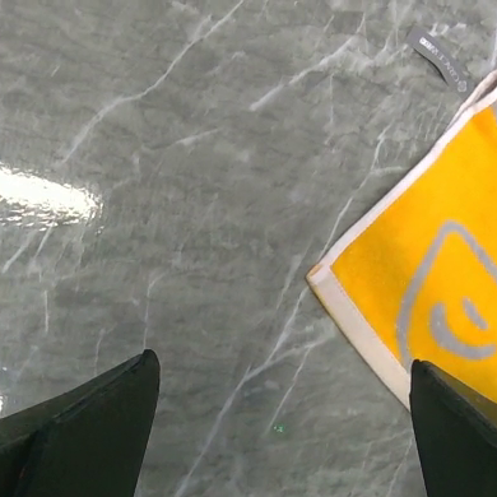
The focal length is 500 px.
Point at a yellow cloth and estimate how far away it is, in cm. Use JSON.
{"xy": [445, 277], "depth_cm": 31.6}
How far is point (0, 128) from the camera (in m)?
0.224
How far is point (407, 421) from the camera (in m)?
0.339
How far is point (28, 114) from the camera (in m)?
0.228
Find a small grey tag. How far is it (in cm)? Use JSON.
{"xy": [422, 41], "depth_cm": 31.7}
